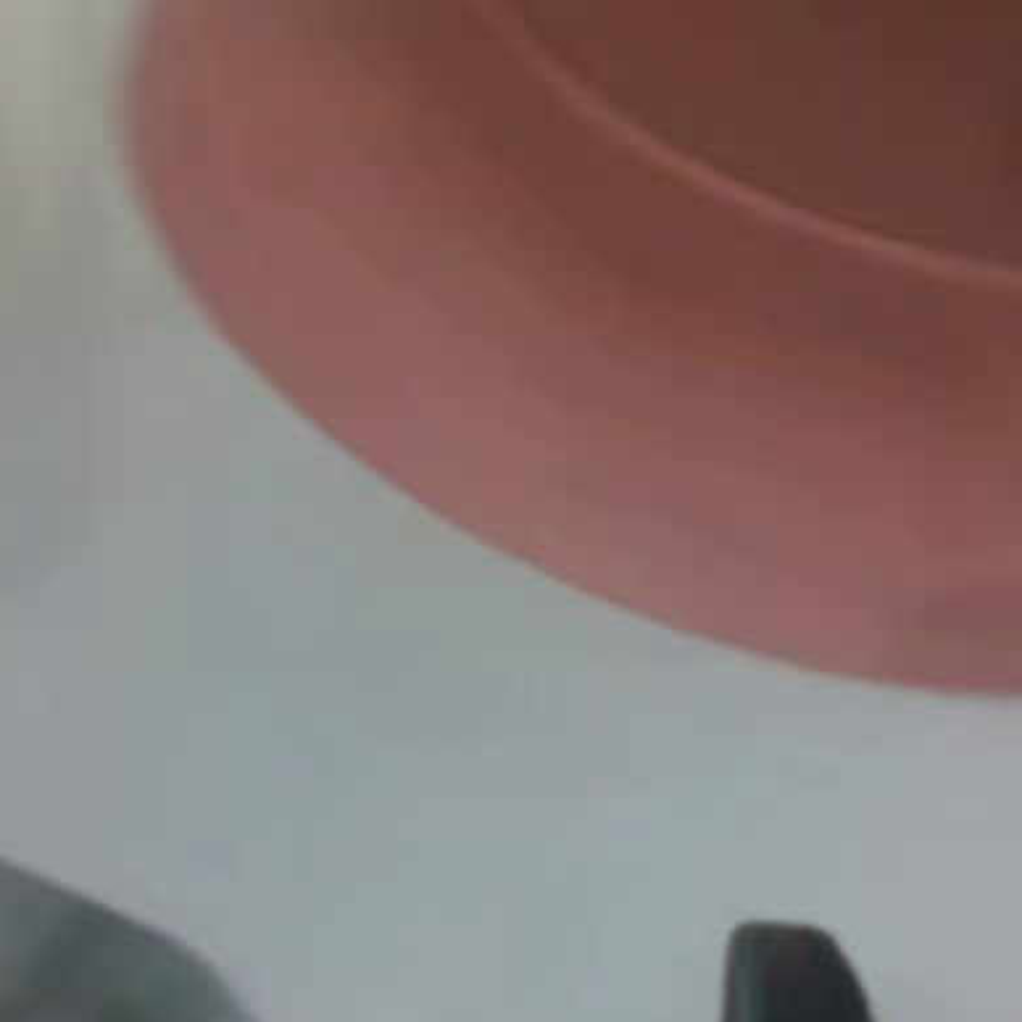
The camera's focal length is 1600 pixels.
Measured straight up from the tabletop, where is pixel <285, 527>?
0 mm
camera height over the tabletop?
363 mm
